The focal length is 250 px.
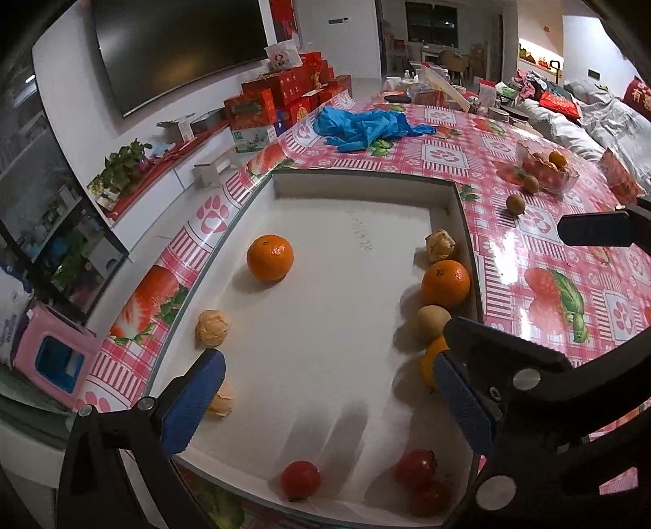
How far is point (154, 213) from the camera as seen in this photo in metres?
1.20

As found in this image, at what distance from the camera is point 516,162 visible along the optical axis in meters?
0.29

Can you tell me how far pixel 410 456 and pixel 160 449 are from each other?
126mm

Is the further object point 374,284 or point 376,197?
point 376,197

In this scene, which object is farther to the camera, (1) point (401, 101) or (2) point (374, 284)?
(1) point (401, 101)

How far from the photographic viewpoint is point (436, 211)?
0.25 metres

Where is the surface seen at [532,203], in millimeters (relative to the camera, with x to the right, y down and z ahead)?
(283, -104, 251)

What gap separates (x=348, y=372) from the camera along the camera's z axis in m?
0.16

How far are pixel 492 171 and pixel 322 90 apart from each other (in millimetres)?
2356

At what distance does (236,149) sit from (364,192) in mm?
1893

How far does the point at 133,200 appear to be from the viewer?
3.381 feet

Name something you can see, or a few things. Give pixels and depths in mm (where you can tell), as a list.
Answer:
- shallow white tray (358,191): 266 mm
- brown kiwi-like fruit (433,324): 149 mm
- clear plastic container (546,170)

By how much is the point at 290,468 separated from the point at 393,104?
0.71 m

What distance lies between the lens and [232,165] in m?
1.53

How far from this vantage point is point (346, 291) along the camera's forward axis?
200 mm

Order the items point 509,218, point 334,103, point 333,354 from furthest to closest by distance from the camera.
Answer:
point 334,103 > point 509,218 > point 333,354

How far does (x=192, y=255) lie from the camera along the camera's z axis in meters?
0.23

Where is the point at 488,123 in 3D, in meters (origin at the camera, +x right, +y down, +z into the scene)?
(0.394, -0.382, 0.438)
